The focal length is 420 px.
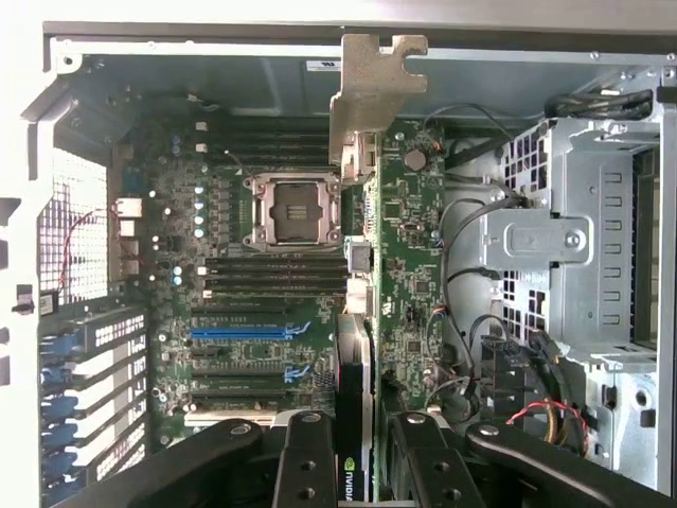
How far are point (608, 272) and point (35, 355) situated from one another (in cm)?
41.0

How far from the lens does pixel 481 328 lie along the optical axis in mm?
416

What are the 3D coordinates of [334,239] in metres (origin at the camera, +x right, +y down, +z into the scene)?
(-0.004, -0.014, 0.398)

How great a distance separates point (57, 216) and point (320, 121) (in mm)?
234

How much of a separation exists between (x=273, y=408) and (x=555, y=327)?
0.26 meters

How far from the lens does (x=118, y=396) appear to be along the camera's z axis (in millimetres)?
340

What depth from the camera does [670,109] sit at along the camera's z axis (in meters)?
0.28

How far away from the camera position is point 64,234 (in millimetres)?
295

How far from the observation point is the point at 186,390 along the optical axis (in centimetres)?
40.1

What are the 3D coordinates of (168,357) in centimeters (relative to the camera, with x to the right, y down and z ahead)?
(-16.4, 10.0, 39.9)

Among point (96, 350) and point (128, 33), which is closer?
point (128, 33)

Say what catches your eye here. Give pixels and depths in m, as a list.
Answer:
- green motherboard (412, 276): 0.407 m
- empty processor socket (290, 210): 0.400 m
- gpu (356, 392): 0.124 m
- metal drive cage (571, 244): 0.329 m

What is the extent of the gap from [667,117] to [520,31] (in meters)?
0.12

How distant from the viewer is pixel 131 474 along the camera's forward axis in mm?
79

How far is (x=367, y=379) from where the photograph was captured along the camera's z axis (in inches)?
4.94

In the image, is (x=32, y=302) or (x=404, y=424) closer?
(x=404, y=424)

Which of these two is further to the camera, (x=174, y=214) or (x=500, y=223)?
(x=174, y=214)

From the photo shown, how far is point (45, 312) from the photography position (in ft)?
0.85
